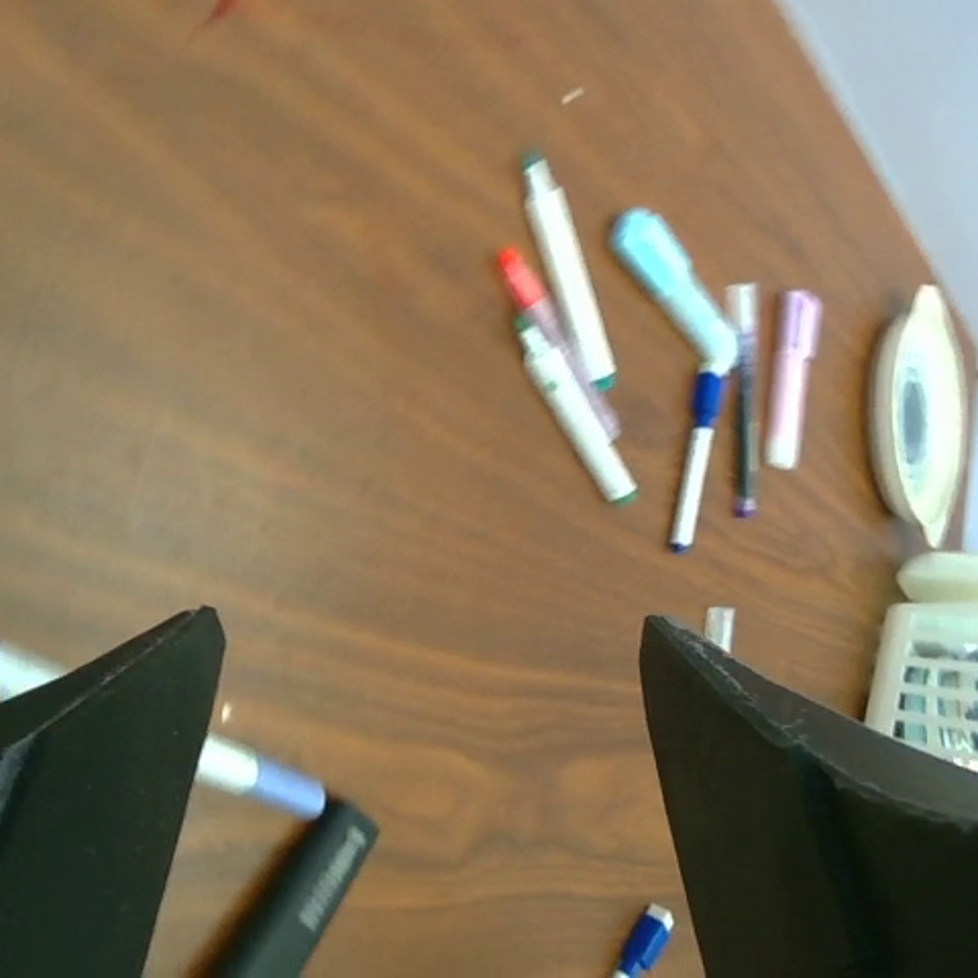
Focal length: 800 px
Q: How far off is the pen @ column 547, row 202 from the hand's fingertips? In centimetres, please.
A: 25.5
